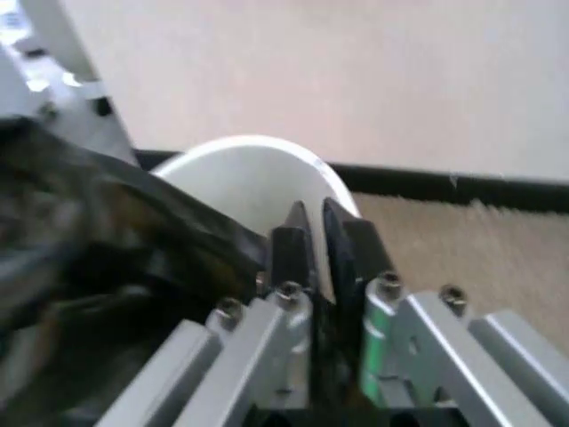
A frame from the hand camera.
Tell me which of pixel (478, 75) and pixel (396, 234) sits nearer to the lens.
pixel (478, 75)
Estimate the distance between the camera and pixel (295, 192). I need it in inches.
12.0
distance from camera to pixel (416, 134)? I need it in inches.
19.9
is the camera less than 6.5 in away from pixel (208, 170)
True or false?
false
What's the depth of pixel (276, 209) in this frame? I need it in inches.
13.3
